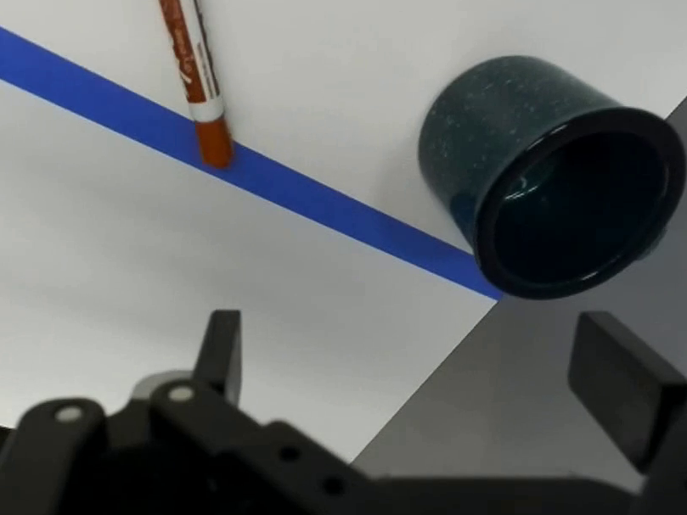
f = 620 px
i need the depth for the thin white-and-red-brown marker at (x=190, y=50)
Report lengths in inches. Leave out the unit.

11.3

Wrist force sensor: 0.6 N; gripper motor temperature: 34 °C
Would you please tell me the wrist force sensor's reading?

0.6 N

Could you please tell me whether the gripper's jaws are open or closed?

They are open.

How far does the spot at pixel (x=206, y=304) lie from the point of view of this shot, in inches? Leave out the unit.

15.3

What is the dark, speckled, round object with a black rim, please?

A mug.

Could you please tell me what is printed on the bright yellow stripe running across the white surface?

The stripe is actually blue, with no visible print.

